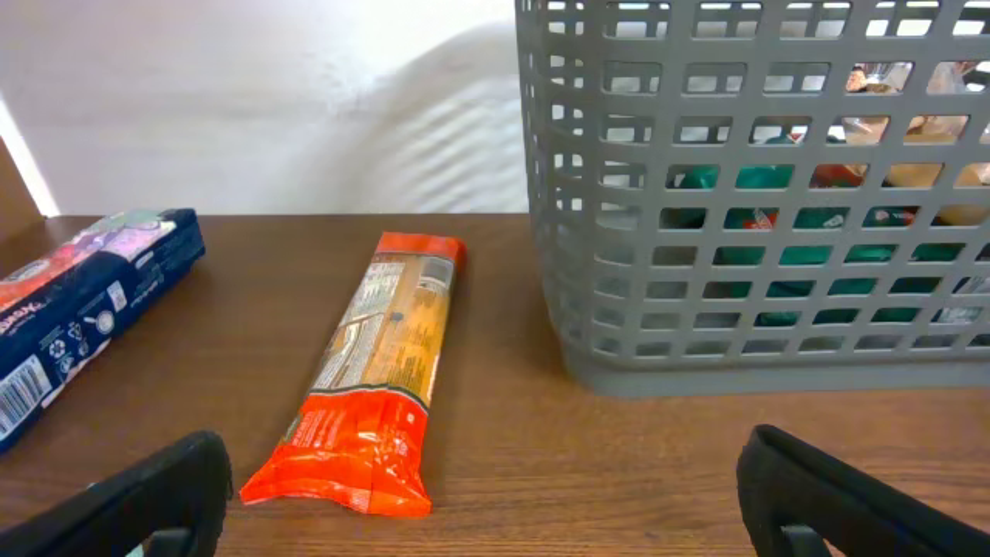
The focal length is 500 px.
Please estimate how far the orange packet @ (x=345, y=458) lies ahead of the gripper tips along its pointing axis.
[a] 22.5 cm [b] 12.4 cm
[b] 12.4 cm
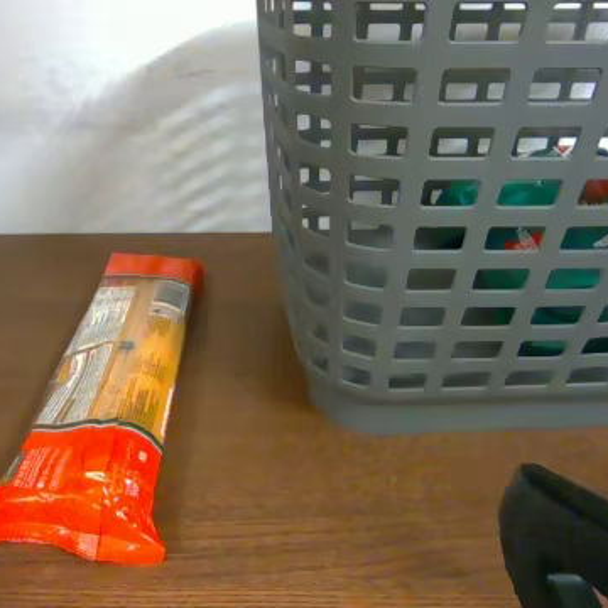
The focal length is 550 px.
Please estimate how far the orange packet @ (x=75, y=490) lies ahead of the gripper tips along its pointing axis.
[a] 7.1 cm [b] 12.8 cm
[b] 12.8 cm
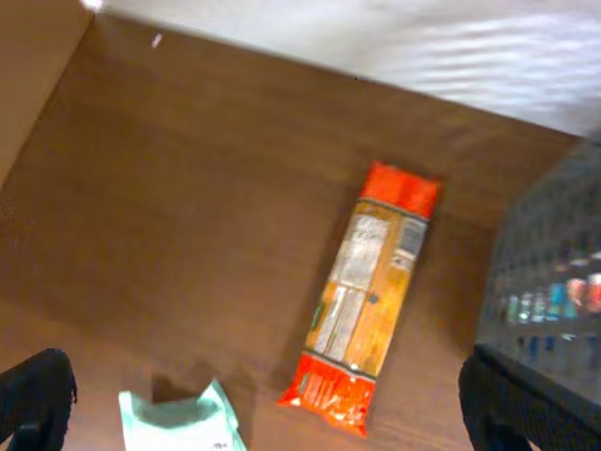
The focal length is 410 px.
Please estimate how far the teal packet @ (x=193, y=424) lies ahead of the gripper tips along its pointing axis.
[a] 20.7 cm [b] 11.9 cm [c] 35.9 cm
[a] 20.7 cm
